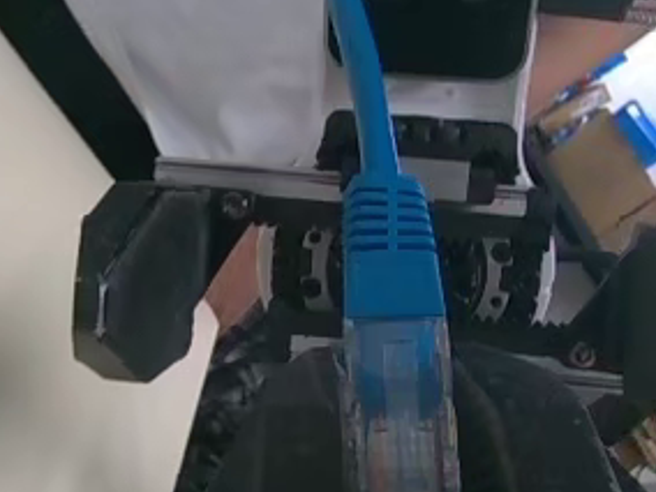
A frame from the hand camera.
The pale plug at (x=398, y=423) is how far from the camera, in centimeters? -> Around 9.1 cm.
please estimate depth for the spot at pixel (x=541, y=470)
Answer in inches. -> Around 2.8 in.
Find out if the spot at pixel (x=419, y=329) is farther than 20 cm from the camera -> Nope.
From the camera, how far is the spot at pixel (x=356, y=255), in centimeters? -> Around 10.4 cm.
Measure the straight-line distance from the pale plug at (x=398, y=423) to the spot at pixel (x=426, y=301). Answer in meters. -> Around 0.015 m.
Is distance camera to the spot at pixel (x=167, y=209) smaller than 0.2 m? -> Yep.
